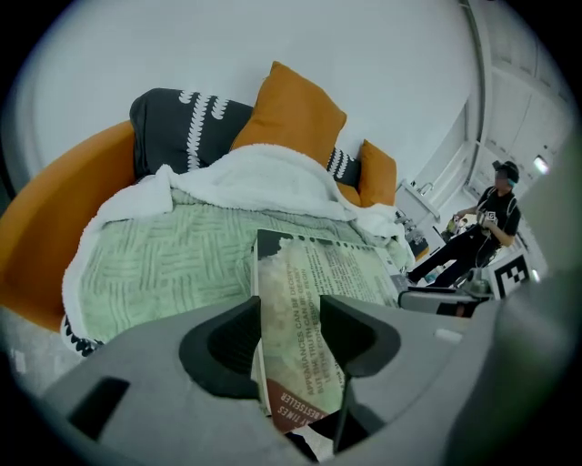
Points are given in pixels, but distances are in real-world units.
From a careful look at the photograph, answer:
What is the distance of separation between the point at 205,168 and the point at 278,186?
0.686 ft

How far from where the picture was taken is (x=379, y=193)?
2.458 ft

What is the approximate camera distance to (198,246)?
233mm

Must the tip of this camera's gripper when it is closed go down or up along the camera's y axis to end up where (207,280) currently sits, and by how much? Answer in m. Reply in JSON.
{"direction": "down", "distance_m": 0.033}

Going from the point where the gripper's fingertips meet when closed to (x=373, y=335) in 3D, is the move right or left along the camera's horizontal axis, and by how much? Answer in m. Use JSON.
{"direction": "right", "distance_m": 0.033}

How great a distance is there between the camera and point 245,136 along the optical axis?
356mm

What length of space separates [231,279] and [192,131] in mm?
503

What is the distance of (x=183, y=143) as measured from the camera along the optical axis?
35.6 centimetres

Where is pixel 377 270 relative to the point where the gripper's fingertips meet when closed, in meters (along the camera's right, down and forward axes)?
(0.114, 0.005, 0.060)

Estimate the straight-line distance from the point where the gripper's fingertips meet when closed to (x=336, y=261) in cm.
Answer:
6.3

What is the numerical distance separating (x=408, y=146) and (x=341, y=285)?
139.3 centimetres

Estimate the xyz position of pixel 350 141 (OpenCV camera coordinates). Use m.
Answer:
(0.345, -0.512, 0.683)

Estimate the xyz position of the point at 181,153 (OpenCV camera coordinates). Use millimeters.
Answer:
(-388, -270, 372)

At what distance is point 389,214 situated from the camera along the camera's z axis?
797mm

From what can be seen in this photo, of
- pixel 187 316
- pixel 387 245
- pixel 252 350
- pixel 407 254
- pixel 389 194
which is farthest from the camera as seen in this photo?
pixel 389 194

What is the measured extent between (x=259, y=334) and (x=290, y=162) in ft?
1.283

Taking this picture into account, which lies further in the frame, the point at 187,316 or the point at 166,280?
the point at 166,280

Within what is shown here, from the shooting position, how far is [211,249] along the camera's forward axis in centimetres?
24.0

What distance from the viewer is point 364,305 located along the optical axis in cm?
8.0

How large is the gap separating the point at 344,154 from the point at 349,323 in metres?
0.833

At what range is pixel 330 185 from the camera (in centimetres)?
48.7

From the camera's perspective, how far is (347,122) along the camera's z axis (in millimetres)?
592

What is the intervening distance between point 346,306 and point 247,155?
386 mm

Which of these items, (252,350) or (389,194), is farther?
(389,194)

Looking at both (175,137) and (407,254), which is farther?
(407,254)

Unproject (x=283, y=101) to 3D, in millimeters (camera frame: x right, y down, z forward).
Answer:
(-24, -391, 329)

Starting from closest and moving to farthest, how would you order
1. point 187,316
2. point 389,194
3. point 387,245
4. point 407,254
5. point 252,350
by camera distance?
point 187,316 → point 252,350 → point 387,245 → point 407,254 → point 389,194
